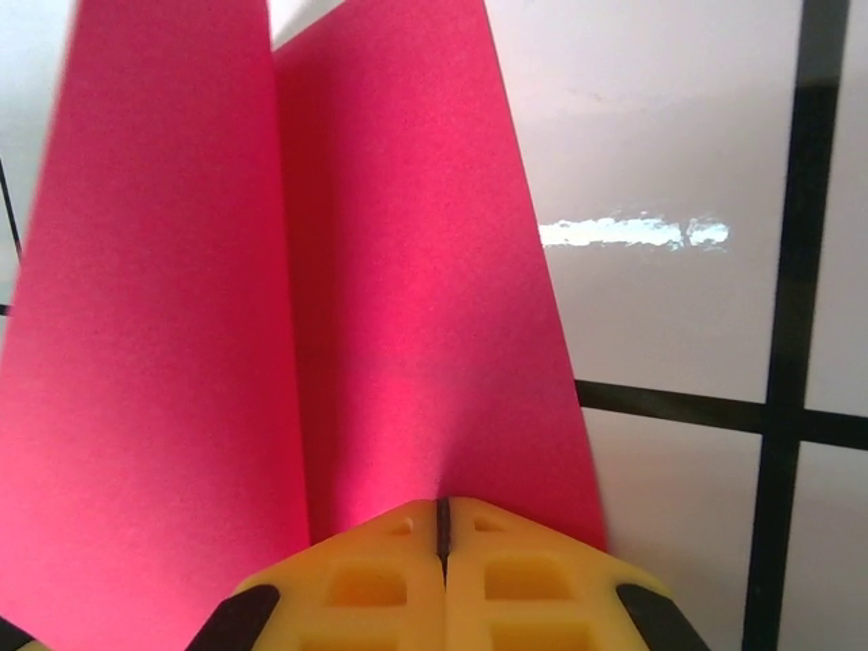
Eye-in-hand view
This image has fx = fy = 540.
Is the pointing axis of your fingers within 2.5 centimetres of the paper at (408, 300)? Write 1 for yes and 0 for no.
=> 0
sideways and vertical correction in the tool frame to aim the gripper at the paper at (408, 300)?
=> 0.6 centimetres to the left, 3.7 centimetres up.
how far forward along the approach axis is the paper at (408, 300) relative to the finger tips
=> About 1.3 centimetres.
